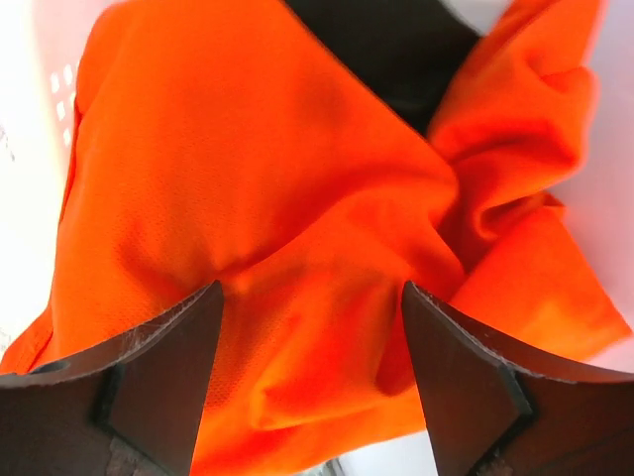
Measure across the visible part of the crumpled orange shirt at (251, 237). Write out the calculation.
Real span ~ 23.9 cm
Endpoints: (57, 237), (570, 237)
Span in pixels = 570 - 57 = 513 px
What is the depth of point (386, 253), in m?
0.18
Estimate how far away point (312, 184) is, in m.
0.16
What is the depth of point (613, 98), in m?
0.22
